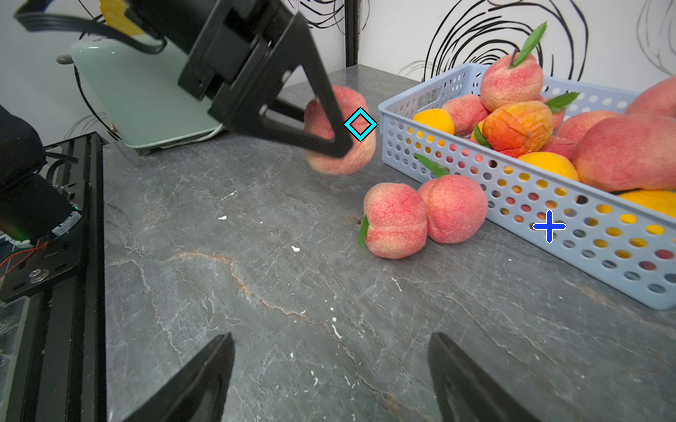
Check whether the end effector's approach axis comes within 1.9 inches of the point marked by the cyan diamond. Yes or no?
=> No
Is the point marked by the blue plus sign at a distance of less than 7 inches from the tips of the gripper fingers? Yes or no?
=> No
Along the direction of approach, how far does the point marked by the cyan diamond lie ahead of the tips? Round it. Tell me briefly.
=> I'd say 5 inches.
